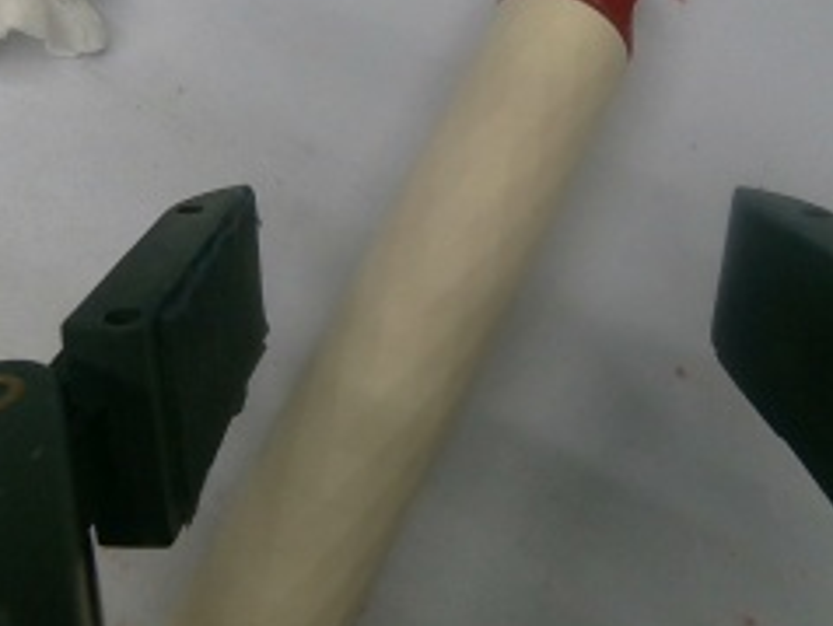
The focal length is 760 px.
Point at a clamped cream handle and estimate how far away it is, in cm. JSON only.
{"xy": [285, 578], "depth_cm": 10.0}
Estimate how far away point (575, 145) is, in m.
0.12
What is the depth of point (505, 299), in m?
0.12
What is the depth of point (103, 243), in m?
0.12
